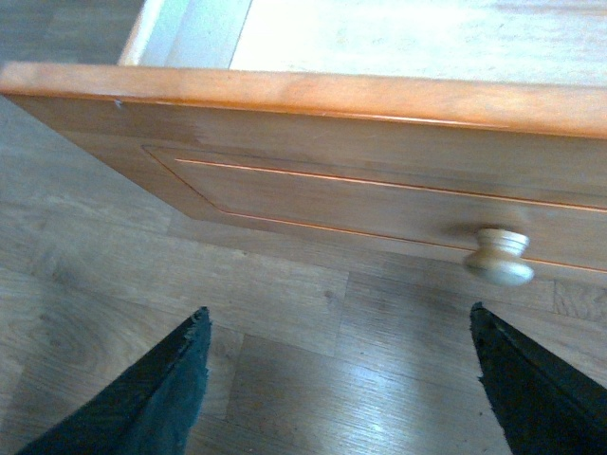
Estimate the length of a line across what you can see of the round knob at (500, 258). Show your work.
Actual size ≈ 2.1 cm
Edge pixels: (494, 283), (508, 230)
Size in the image = √((508 − 494)² + (283 − 230)²) = 55 px
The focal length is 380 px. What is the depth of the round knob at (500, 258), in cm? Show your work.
Depth = focal length × actual size / size in the image = 380 × 2.1 / 55 = 14.5 cm
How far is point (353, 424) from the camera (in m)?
0.451
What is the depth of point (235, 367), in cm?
50.2
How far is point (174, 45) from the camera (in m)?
0.191
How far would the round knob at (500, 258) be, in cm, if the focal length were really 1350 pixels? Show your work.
Depth = focal length × actual size / size in the image = 1350 × 2.1 / 55 = 51.5 cm
